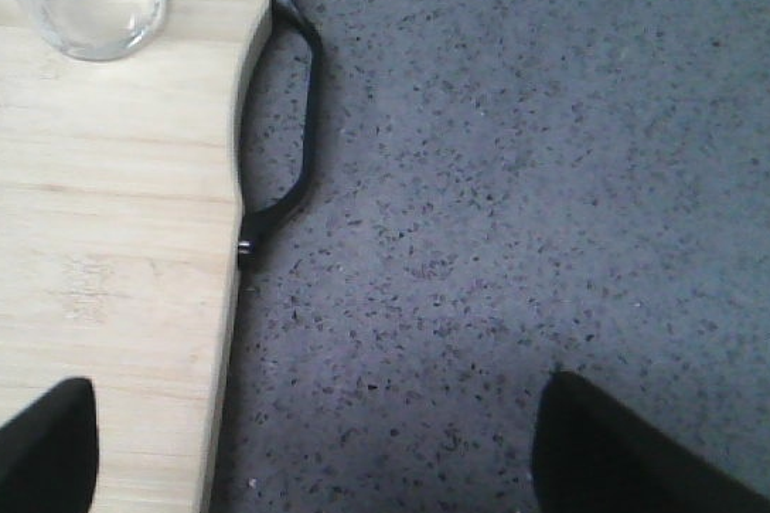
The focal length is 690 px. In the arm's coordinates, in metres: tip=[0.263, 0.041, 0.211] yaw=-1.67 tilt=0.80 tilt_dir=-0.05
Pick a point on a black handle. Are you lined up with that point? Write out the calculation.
Black handle: pixel (258, 223)
Going straight down, the gripper lands at: (349, 480)
Gap right in the image ≈ -0.025 m
Gap up in the image ≈ 0.076 m
Image right, in the arm's axes = (cos(yaw), sin(yaw)) = (cos(-1.67), sin(-1.67)) = (-0.099, -0.995)
Image up, in the arm's axes = (-sin(yaw), cos(yaw)) = (0.995, -0.099)
Move = gap right × image right + gap up × image up = -0.025 × (-0.099, -0.995) + 0.076 × (0.995, -0.099) = (0.078, 0.017) m
Goal = tip + move = (0.263, 0.041) + (0.078, 0.017) = (0.341, 0.058) m
Distance to move = √(0.078² + 0.017²) = 0.080 m
Lined up (within 0.02 m)? 0.080 ≥ 0.02, so no
